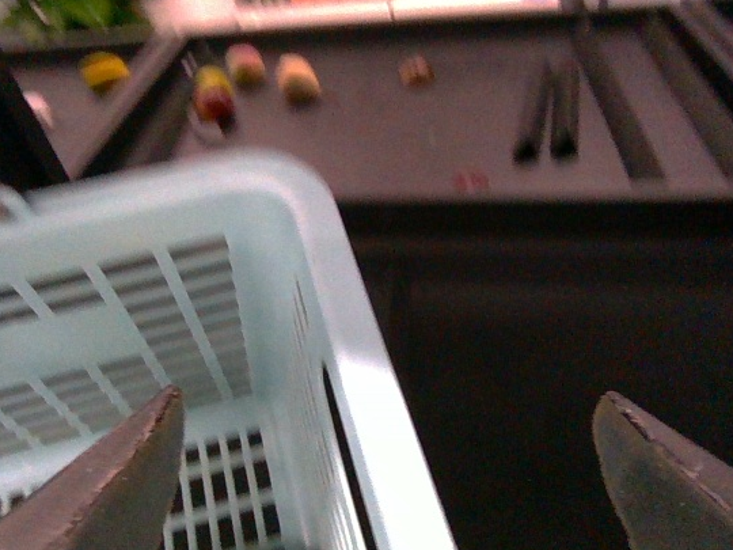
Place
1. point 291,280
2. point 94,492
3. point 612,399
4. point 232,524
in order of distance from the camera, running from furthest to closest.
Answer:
point 232,524, point 291,280, point 612,399, point 94,492

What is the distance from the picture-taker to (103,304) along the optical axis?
0.235 metres

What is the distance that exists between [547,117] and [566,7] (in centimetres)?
40.1

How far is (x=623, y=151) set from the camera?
3.056ft

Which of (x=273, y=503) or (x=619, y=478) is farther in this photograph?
(x=273, y=503)

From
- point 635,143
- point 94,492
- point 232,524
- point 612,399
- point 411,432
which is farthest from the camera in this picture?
point 635,143

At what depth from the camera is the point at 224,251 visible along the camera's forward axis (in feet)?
0.759

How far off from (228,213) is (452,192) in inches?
23.99

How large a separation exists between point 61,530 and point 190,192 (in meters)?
0.162

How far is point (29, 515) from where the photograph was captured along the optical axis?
0.210 ft

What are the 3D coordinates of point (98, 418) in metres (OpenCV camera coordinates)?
(-0.159, 0.085, 0.311)

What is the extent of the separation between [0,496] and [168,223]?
0.798 ft

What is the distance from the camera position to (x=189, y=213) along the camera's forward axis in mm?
212

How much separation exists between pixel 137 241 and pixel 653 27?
1.308m

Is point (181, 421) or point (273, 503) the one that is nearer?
point (181, 421)

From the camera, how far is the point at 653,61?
1.141 meters

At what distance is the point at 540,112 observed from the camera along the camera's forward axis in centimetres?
102.6

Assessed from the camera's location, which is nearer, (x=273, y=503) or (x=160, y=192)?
(x=160, y=192)

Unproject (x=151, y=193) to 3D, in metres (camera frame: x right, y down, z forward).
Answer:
(-0.084, -0.032, 0.207)

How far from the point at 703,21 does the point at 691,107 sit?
0.239m

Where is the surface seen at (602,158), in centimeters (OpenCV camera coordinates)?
(39.9, -19.8, 93.4)

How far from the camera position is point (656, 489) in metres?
0.084

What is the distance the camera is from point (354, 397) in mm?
166
